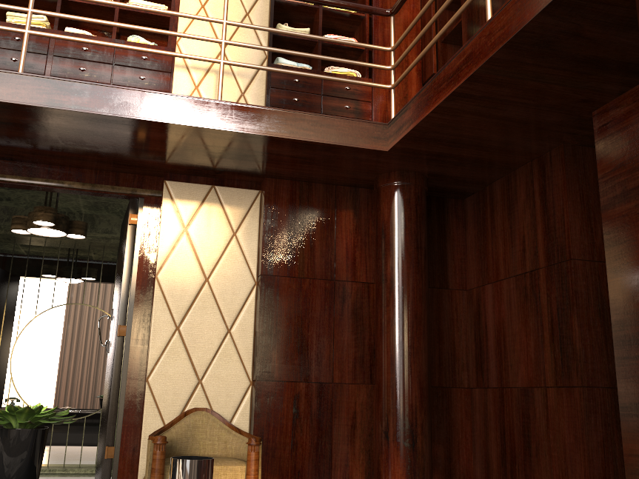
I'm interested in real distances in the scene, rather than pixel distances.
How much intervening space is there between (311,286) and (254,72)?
145cm

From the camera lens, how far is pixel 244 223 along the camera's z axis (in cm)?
402

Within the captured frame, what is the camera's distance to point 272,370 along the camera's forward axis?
3.78 meters

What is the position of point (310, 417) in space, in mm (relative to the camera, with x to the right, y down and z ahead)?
(-52, 1021, 3788)

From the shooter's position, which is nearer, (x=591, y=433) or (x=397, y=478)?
(x=591, y=433)

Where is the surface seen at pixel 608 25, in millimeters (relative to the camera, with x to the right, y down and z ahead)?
(1024, -760, 2337)

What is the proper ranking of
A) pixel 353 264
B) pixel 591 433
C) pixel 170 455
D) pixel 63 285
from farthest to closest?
1. pixel 63 285
2. pixel 353 264
3. pixel 170 455
4. pixel 591 433

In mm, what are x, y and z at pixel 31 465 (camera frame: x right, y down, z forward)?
(-665, 521, 1515)

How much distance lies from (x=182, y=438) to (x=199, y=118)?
1688mm

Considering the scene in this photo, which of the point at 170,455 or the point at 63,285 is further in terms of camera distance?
the point at 63,285

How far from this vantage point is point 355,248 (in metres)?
4.09

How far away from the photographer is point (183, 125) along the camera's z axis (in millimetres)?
3277

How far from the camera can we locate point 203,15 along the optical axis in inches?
168

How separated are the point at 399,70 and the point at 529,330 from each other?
2.08 m

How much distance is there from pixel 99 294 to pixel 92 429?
1.09m

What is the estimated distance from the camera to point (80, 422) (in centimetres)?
528

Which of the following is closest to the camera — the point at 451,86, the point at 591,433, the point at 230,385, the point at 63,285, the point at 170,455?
the point at 451,86

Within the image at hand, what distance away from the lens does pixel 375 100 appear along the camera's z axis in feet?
14.9

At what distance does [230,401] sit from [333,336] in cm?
71

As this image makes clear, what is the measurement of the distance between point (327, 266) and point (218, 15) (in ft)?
5.94

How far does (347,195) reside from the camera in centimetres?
415

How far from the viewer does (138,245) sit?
3.96 m

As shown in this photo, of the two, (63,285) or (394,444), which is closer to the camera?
(394,444)
